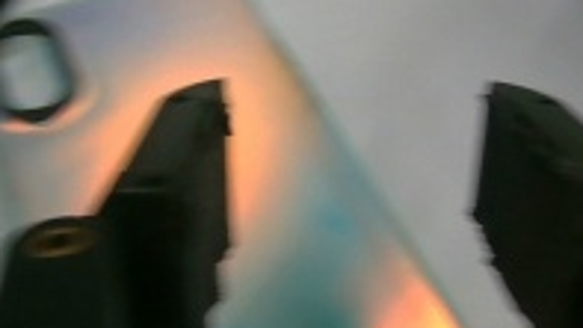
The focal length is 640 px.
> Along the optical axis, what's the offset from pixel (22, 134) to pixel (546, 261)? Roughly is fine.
roughly -3 inches
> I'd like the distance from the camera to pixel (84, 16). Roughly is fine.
roughly 7 inches
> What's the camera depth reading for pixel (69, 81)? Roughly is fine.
roughly 6 inches
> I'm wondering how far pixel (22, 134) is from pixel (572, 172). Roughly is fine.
roughly 5 inches
